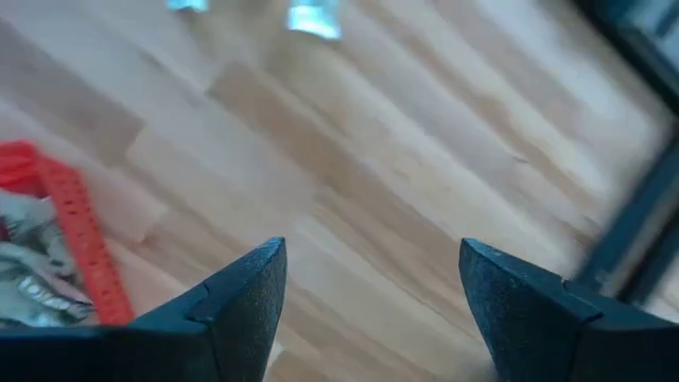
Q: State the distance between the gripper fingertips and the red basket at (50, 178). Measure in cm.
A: Roughly 20.8 cm
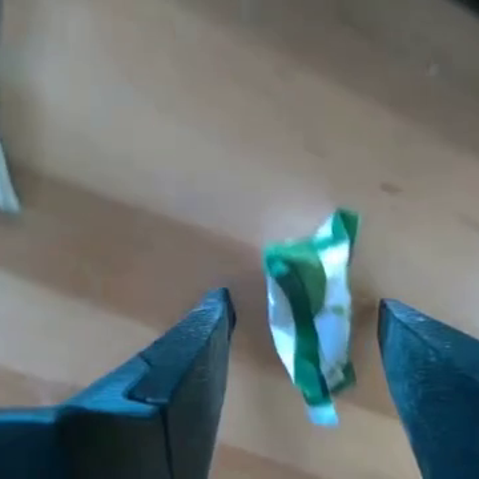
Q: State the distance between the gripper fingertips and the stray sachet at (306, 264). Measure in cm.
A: Roughly 2.3 cm
